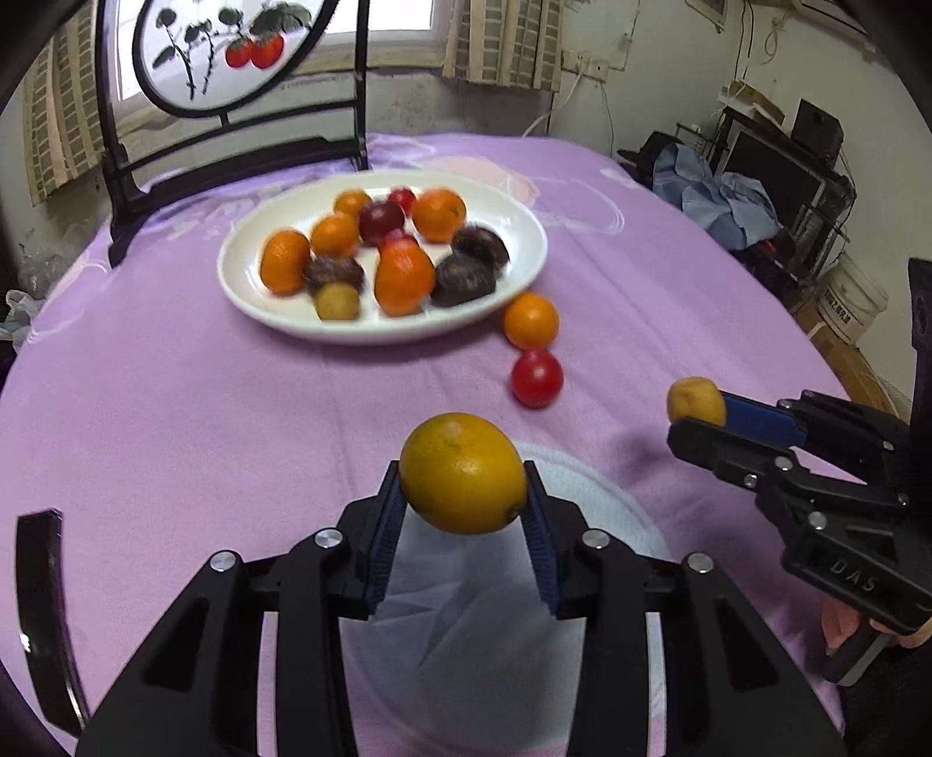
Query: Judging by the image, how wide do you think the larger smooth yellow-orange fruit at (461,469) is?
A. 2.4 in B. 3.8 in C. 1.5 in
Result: C
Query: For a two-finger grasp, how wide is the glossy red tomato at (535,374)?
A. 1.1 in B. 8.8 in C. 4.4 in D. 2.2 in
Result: A
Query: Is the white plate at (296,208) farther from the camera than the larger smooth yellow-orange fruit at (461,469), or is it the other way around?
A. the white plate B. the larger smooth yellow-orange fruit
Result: A
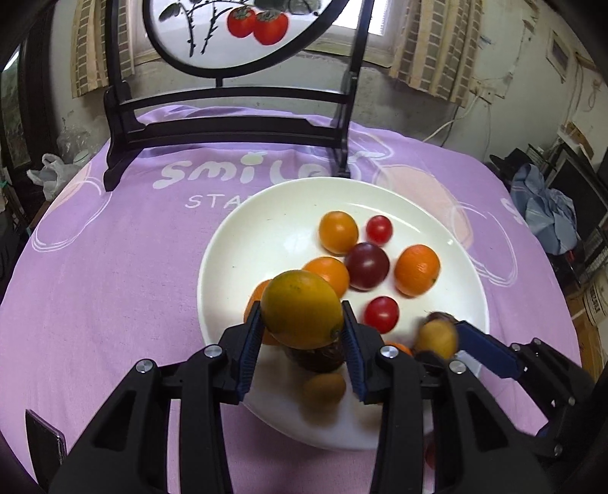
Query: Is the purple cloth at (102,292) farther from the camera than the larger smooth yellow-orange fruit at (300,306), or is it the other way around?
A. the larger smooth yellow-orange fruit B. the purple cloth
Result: B
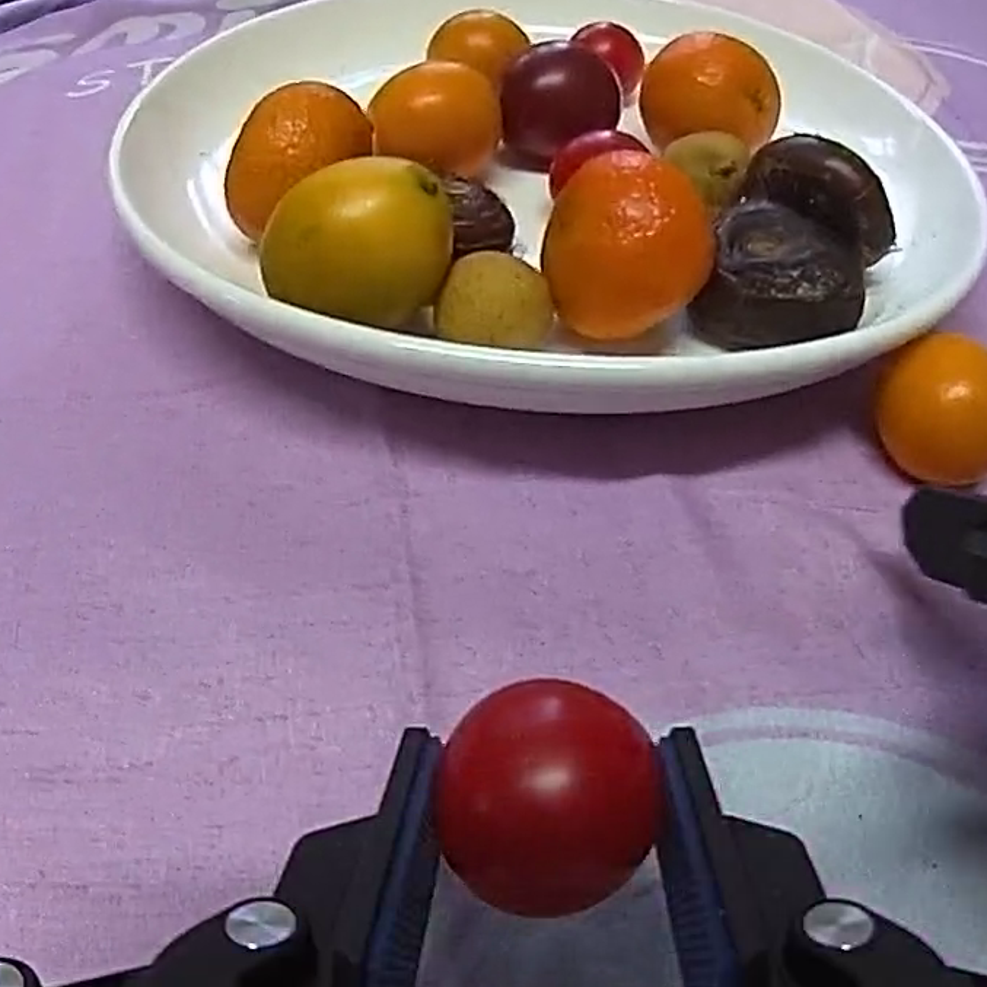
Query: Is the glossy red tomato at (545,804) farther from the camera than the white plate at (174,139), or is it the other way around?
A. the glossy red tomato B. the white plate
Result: B
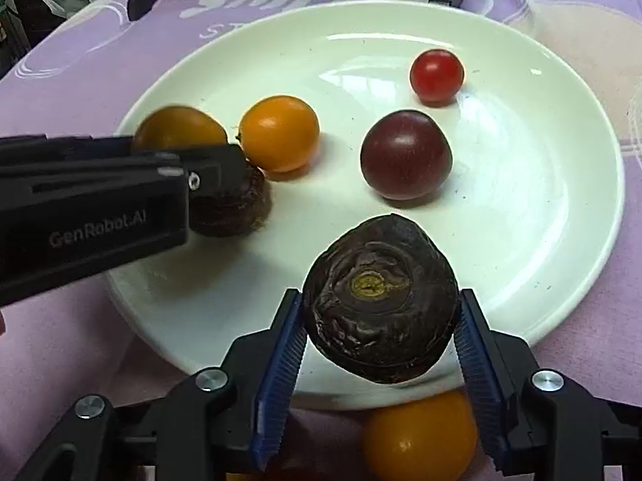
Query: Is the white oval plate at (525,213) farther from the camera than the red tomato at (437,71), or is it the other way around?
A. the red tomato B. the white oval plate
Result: A
